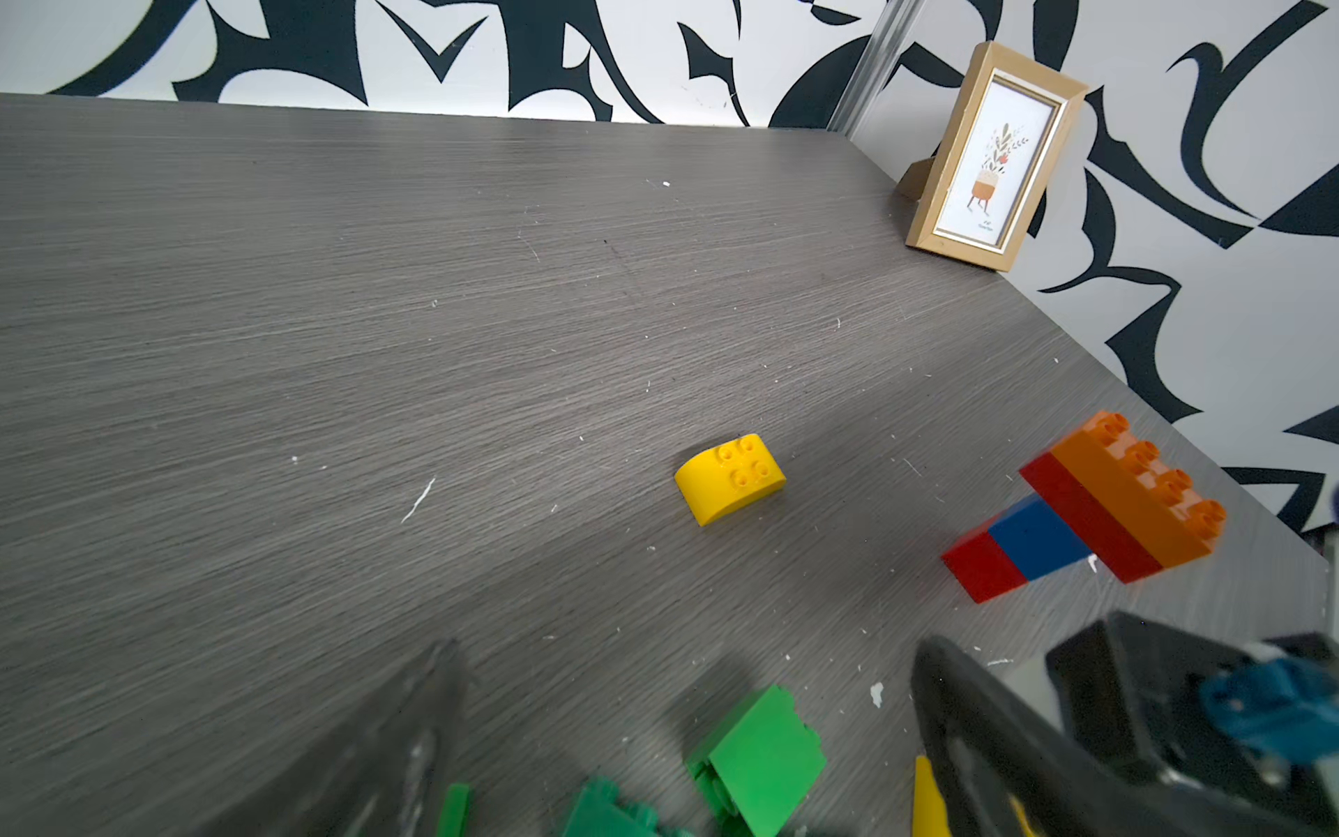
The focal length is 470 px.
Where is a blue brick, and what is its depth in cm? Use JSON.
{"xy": [1029, 530], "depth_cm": 25.1}
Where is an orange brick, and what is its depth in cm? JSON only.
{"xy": [1174, 521], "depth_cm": 20.2}
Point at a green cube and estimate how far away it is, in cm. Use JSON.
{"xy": [755, 765], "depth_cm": 17.3}
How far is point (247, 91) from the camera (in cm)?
36.5
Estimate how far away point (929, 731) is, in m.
0.090
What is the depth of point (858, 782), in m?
0.210
